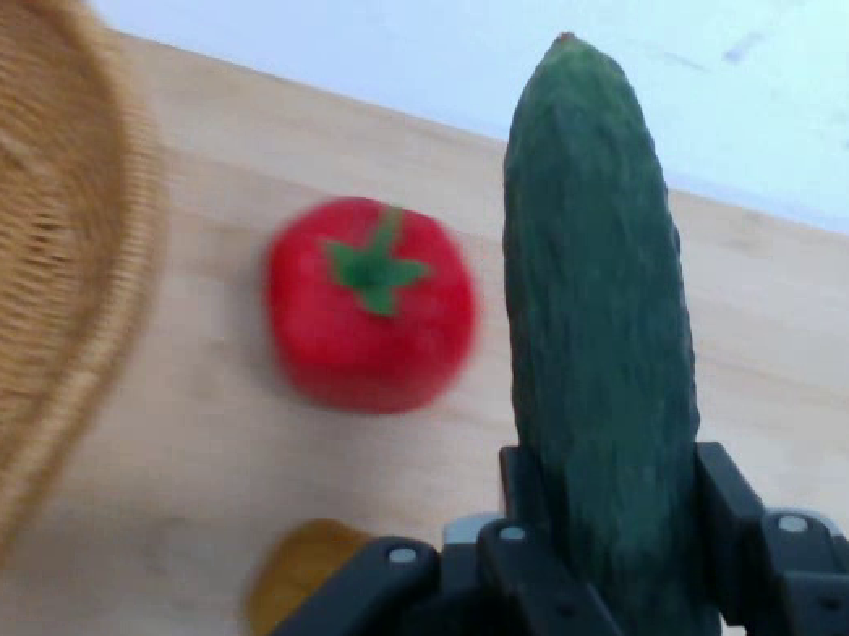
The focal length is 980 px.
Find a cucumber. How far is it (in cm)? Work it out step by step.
Location: (601, 324)
Opposite edges: (513, 352), (690, 337)
Span in the image = sqrt((690 - 513)^2 + (352 - 337)^2) = 178 px
Actual span: about 3.4 cm
Distance from the camera = focal length * actual span / span in the image = 980 * 3.4 / 178 = 18.7 cm
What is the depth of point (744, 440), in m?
0.384
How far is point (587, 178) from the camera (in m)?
0.183
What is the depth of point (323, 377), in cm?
33.1
